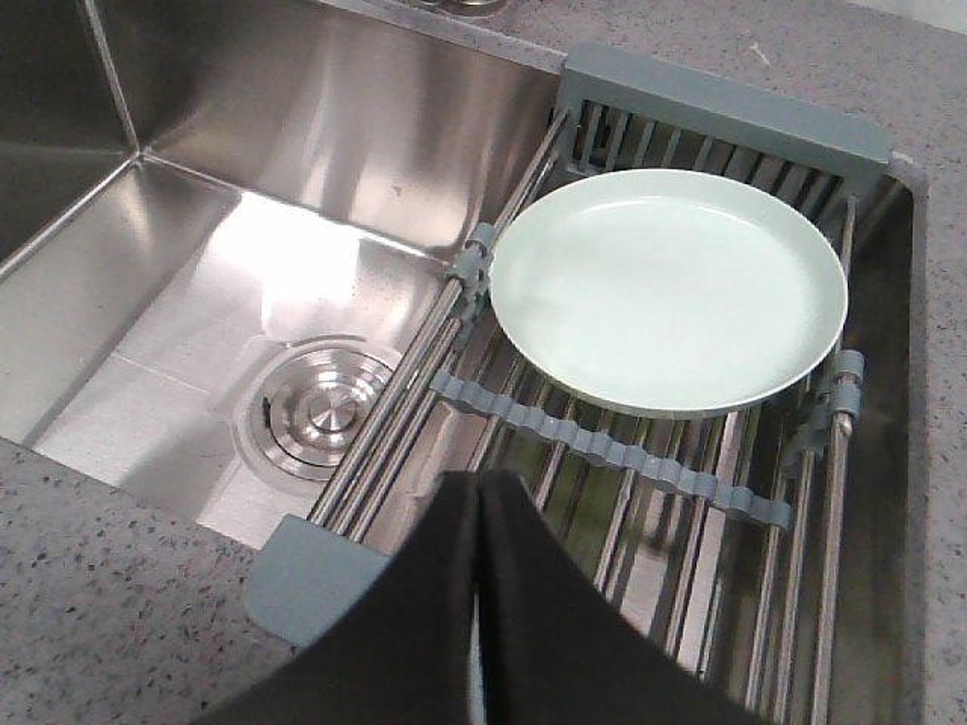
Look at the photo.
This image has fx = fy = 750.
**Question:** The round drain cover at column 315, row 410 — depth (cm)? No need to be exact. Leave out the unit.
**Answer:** 52

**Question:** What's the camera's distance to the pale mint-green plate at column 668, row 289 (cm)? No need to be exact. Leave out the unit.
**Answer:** 41

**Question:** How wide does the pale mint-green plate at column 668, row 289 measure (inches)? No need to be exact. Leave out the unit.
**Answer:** 7

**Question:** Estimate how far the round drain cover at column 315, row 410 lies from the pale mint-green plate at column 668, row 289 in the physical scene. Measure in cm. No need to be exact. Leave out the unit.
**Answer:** 26

